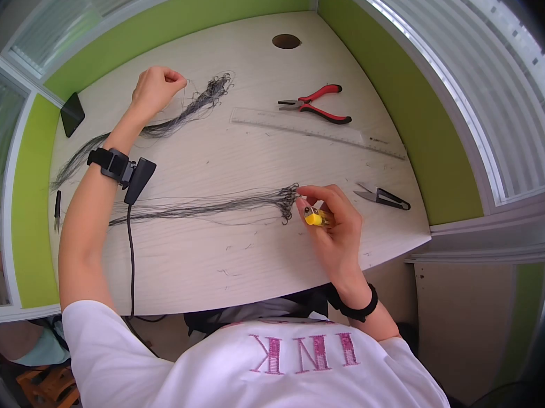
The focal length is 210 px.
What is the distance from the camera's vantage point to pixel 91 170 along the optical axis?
0.196m

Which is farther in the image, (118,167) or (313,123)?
(313,123)

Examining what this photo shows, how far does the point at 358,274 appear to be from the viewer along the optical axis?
246 mm

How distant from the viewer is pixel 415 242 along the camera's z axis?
292mm

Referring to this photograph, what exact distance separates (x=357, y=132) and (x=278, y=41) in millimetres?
265

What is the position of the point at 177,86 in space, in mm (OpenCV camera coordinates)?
(-142, -179, 267)

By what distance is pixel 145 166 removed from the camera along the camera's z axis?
26.4 cm

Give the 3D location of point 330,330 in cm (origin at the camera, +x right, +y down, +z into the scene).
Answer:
(8.0, 16.7, 24.0)

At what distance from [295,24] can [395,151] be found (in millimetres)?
372

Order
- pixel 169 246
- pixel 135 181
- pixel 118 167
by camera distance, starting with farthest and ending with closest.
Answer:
pixel 169 246, pixel 135 181, pixel 118 167

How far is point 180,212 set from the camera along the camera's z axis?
308 mm

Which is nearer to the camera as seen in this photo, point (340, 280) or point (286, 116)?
point (340, 280)

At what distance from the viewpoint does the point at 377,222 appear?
0.297 meters

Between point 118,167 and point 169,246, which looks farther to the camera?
point 169,246

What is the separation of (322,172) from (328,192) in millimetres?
82

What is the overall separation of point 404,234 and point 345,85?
28.1 cm

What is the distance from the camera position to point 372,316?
27.0 cm

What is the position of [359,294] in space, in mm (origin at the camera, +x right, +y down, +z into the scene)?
(116, 118, 248)

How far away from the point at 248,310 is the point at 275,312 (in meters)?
0.058

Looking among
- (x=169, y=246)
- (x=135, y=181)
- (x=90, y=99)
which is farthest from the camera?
(x=90, y=99)

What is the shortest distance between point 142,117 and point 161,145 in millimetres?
96

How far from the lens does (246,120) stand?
328 mm

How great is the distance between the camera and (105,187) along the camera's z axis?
0.690ft
